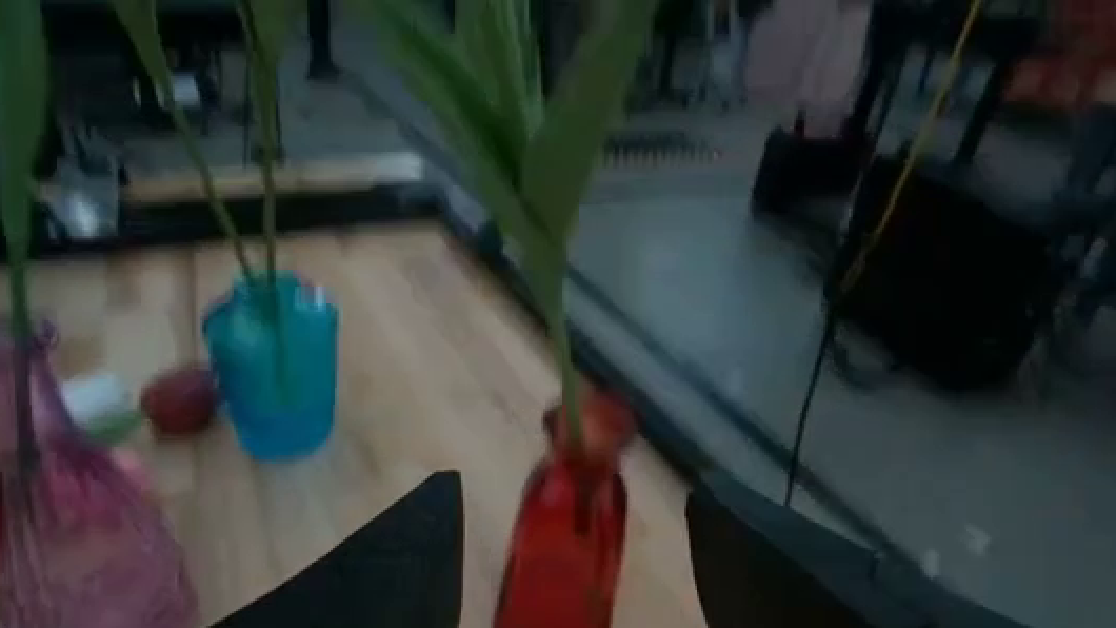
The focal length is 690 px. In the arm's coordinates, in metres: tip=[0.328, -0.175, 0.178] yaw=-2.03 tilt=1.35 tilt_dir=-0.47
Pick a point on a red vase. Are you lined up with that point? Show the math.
Red vase: pixel (565, 546)
Spot straight below the gripper: below the picture
Offset right in the picture: about 0.018 m
Offset up in the picture: about 0.115 m
Picture right, in the arm's axes = (cos(yaw), sin(yaw)) = (cos(-2.03), sin(-2.03)) = (-0.443, -0.896)
Picture up, in the arm's axes = (-sin(yaw), cos(yaw)) = (0.896, -0.443)
Move = offset right * picture right + offset up * picture up = 0.018 * (-0.443, -0.896) + 0.115 * (0.896, -0.443) = (0.095, -0.067) m
Goal = tip + move = (0.328, -0.175) + (0.095, -0.067) = (0.423, -0.242) m
Length of the move = sqrt(0.095^2 + (-0.067)^2) = 0.116 m
Lined up (within 0.02 m)? 0.116 >= 0.02, so no
